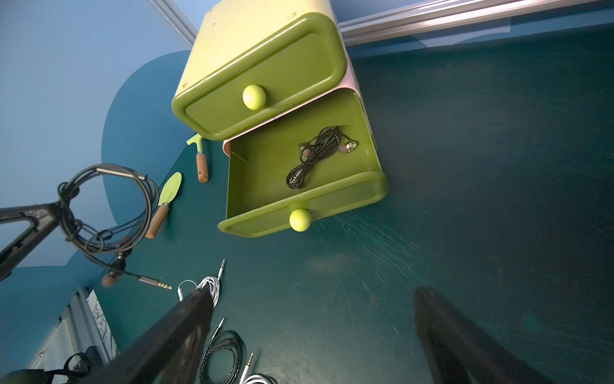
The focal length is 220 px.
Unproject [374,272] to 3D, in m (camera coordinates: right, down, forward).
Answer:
(0.088, 0.108, 0.277)

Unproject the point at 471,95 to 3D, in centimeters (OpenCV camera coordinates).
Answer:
(25.3, -12.4, 32.8)

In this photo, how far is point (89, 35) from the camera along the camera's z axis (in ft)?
1.630

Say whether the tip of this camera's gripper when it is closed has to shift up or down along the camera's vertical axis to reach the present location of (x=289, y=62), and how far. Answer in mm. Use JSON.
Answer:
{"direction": "up", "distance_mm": 160}

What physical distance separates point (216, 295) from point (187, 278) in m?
0.096

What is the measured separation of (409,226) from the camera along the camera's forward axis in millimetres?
284

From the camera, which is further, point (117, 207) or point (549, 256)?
point (117, 207)

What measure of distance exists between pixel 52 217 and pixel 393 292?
341 mm

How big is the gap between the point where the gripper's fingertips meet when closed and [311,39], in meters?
0.198

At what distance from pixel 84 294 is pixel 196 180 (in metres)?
0.408

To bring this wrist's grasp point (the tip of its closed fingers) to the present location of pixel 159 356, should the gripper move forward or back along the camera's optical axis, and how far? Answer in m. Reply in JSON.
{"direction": "back", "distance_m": 0.030}

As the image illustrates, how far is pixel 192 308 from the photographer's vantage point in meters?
0.083

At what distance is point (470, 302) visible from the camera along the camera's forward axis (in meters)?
0.223

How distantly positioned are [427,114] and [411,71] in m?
0.112

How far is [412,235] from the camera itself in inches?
10.92

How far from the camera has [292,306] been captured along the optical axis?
0.304m

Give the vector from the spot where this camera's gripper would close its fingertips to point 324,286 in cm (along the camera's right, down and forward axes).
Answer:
(2.4, 8.3, 20.2)

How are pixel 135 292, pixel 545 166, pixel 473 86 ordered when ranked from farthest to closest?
1. pixel 135 292
2. pixel 473 86
3. pixel 545 166

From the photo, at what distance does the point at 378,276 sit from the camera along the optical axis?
0.896ft

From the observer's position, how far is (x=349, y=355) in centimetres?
24.9

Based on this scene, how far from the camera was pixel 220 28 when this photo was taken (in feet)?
0.898

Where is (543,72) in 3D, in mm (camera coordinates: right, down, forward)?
(327, -141, 295)

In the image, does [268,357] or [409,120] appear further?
[409,120]

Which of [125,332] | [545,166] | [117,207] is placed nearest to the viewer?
[545,166]

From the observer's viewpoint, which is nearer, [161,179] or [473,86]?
[473,86]

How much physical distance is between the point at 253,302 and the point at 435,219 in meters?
0.285

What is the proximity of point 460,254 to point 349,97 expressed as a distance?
221mm
